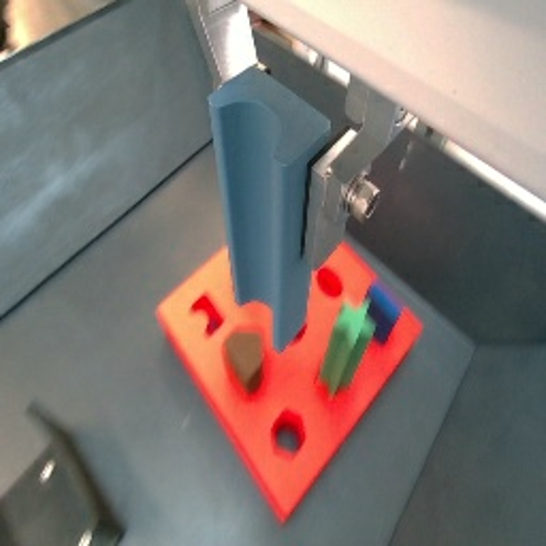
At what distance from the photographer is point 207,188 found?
1.847 ft

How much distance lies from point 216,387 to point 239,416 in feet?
0.12

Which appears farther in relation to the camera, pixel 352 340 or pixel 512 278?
pixel 512 278

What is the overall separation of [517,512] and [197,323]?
0.34 metres

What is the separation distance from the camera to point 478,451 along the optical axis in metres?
0.35

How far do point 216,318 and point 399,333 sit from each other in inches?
8.86

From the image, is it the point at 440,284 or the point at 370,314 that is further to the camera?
the point at 440,284

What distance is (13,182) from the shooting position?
1.497 feet

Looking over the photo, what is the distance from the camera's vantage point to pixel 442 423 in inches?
15.81

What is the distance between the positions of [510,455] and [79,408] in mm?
479

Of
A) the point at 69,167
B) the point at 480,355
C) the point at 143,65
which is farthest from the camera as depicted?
the point at 143,65

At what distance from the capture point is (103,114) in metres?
0.51

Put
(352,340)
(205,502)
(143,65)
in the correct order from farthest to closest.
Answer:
(143,65) > (205,502) > (352,340)

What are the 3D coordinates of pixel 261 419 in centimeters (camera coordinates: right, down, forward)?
(-0.6, 11.6, 35.3)

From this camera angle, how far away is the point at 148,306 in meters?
0.47

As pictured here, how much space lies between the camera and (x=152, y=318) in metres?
0.46

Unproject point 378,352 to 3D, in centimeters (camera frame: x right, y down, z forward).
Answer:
(13.0, 7.0, 38.6)

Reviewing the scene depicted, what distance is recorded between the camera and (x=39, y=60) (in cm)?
47.2

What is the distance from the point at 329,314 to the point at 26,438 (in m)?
0.38

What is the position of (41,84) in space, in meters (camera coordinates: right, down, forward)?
(-0.323, -0.204, 0.473)

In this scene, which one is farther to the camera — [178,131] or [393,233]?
[178,131]

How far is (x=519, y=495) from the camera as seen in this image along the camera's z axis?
0.30 metres

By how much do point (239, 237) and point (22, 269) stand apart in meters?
0.45
